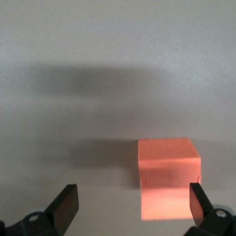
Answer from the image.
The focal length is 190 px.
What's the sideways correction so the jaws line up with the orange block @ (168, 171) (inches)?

Right 1.2 inches.

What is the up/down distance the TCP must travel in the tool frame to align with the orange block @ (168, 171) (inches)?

Up 0.4 inches.

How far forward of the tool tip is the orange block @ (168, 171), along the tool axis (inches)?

~0.5 inches.

